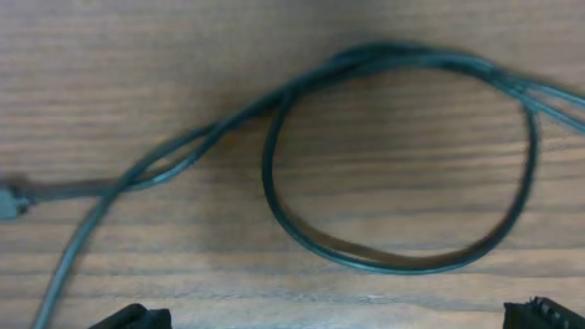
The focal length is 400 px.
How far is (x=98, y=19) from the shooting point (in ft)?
0.677

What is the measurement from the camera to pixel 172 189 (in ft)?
0.630

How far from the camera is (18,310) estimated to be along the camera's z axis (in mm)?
184

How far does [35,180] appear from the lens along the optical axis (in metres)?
0.194

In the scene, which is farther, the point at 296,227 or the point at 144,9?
the point at 144,9

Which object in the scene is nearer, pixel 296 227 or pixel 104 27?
pixel 296 227

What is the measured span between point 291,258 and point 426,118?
95 mm

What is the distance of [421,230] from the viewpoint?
0.187m

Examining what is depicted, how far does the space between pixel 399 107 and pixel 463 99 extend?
0.034 metres

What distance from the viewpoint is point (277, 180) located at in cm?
19.2

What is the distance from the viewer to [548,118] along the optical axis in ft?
0.638

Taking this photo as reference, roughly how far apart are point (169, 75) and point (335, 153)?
0.087 meters

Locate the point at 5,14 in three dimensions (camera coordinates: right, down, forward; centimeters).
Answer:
(-13.4, -7.0, 20.7)

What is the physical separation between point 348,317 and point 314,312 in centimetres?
1.6

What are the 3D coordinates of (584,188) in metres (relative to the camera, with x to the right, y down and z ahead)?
(0.148, 0.012, 0.188)

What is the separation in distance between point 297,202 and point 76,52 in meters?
0.126

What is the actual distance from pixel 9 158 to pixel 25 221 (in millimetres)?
30

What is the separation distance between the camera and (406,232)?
18.7 cm

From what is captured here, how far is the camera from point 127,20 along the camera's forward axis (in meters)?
0.206

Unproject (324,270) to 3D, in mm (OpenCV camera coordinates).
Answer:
(15, 49, 185)
